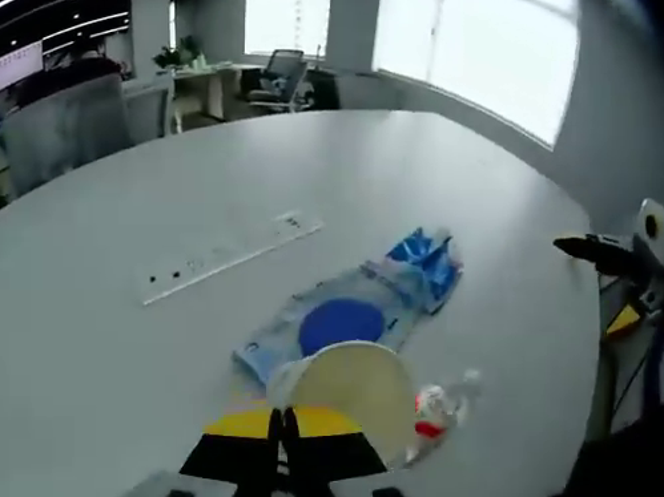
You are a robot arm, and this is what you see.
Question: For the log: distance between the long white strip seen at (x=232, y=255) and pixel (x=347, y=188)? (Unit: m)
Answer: about 0.27 m

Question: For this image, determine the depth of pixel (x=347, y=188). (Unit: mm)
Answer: about 536 mm

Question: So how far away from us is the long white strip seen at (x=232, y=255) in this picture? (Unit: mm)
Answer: about 370 mm

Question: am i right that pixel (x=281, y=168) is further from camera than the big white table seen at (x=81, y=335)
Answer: yes

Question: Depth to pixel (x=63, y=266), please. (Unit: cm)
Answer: about 31 cm

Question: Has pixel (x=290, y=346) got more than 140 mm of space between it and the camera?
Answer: yes

